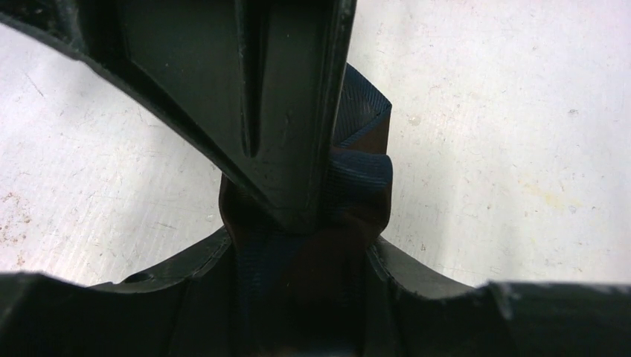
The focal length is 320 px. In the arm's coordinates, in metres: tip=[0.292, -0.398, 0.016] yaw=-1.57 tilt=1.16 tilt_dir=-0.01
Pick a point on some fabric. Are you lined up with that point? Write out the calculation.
Fabric: at (298, 305)
Spot straight below the gripper: (302, 219)
Offset right in the picture ≈ 0.000 m
Offset up in the picture ≈ -0.034 m
Picture right, in the arm's axes = (cos(yaw), sin(yaw)) = (cos(-1.57), sin(-1.57)) = (0.001, -1.000)
Picture up, in the arm's axes = (-sin(yaw), cos(yaw)) = (1.000, 0.001)
Move = offset right · picture right + offset up · picture up = 0.000 · (0.001, -1.000) + (-0.034) · (1.000, 0.001) = (-0.034, 0.000) m
Target = tip + move = (0.292, -0.398) + (-0.034, 0.000) = (0.258, -0.398) m
Distance to move = √((-0.034)² + 0.000²) = 0.034 m
Lined up (within 0.02 m)? 0.034 ≥ 0.02, so no
